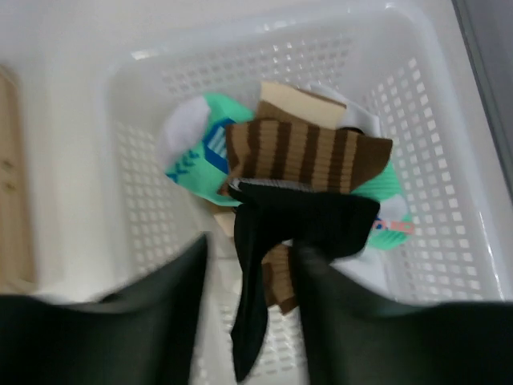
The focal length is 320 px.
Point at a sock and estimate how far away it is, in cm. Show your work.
Pixel: (200, 170)
Opposite edges: (194, 193), (210, 93)
Size in the image = √((210 − 194)² + (193 − 93)²) = 101 px
True size ≈ 9.2 cm
Distance = focal length × true size / size in the image = 320 × 9.2 / 101 = 29.1 cm
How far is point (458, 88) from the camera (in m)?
0.340
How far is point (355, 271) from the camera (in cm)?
29.7
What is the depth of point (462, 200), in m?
0.231
